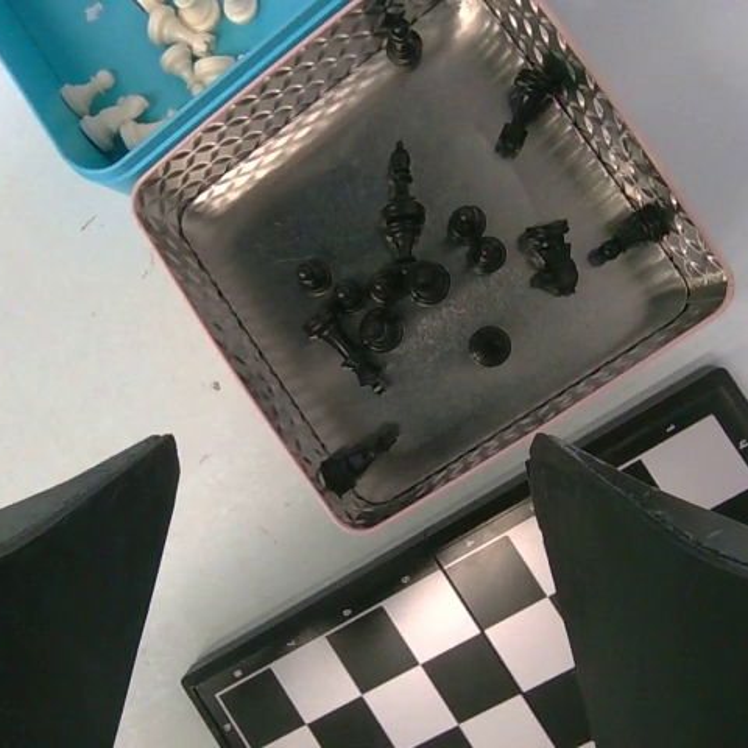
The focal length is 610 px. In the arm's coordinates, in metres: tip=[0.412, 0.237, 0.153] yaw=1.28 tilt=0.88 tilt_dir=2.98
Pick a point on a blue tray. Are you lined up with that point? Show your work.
Blue tray: at (45, 39)
Going straight down, the gripper lands at: (399, 409)
Offset right in the picture ≈ -0.171 m
Offset up in the picture ≈ 0.181 m
Picture right, in the arm's axes = (cos(yaw), sin(yaw)) = (cos(1.28), sin(1.28)) = (0.287, 0.958)
Picture up, in the arm's axes = (-sin(yaw), cos(yaw)) = (-0.958, 0.287)
Move = offset right × picture right + offset up × picture up = -0.171 × (0.287, 0.958) + 0.181 × (-0.958, 0.287) = (-0.222, -0.112) m
New position = tip + move = (0.412, 0.237) + (-0.222, -0.112) = (0.190, 0.125) m
Length of the move = √((-0.222)² + (-0.112)²) = 0.249 m
Lined up (within 0.02 m)? 0.249 ≥ 0.02, so no
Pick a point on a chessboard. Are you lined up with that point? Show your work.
Chessboard: at (437, 647)
Going straight down, the gripper lands at: (399, 409)
Offset right in the picture ≈ 0.017 m
Offset up in the picture ≈ -0.106 m
Picture right, in the arm's axes = (cos(yaw), sin(yaw)) = (cos(1.28), sin(1.28)) = (0.287, 0.958)
Picture up, in the arm's axes = (-sin(yaw), cos(yaw)) = (-0.958, 0.287)
Move = offset right × picture right + offset up × picture up = 0.017 × (0.287, 0.958) + (-0.106) × (-0.958, 0.287) = (0.106, -0.014) m
New position = tip + move = (0.412, 0.237) + (0.106, -0.014) = (0.518, 0.223) m
Length of the move = √(0.106² + (-0.014)²) = 0.107 m
Lined up (within 0.02 m)? 0.107 ≥ 0.02, so no
